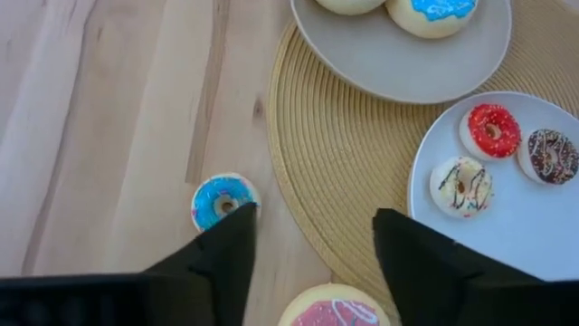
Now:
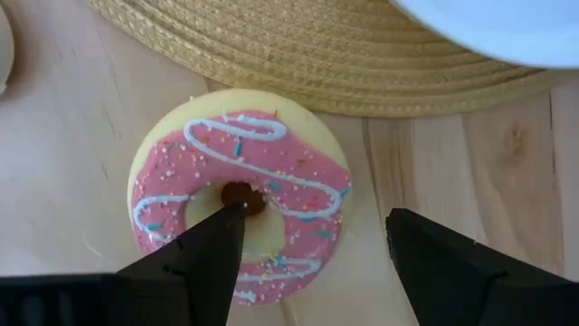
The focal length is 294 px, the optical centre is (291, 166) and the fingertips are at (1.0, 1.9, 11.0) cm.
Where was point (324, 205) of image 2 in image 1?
out of view
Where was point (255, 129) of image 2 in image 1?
[364, 315]
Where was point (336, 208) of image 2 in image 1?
out of view
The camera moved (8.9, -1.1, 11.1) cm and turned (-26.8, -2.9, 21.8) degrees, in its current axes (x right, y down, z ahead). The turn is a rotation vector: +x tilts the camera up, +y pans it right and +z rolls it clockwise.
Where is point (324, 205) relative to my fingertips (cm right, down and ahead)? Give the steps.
In image 1: out of view, so can't triangulate
Depth by eye ≈ 10.0 cm
Right of the camera = (x − centre x) × depth / focal length = (324 − 291) × 10.0 / 294 = 1.1 cm
Down from the camera = (y − centre y) × depth / focal length = (205 − 166) × 10.0 / 294 = 1.3 cm
Offset = (right, down, depth) − fingertips = (1.1, 1.3, 10.0) − (1.0, 1.9, 11.0) = (0.1, -0.6, -1.0) cm
Is that point where the fingertips would close? yes
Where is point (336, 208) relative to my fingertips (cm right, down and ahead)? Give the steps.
In image 1: out of view, so can't triangulate
Depth by eye ≈ 10.1 cm
Right of the camera = (x − centre x) × depth / focal length = (336 − 291) × 10.1 / 294 = 1.5 cm
Down from the camera = (y − centre y) × depth / focal length = (208 − 166) × 10.1 / 294 = 1.4 cm
Offset = (right, down, depth) − fingertips = (1.5, 1.4, 10.1) − (1.0, 1.9, 11.0) = (0.5, -0.5, -0.9) cm
Is that point where the fingertips would close? yes
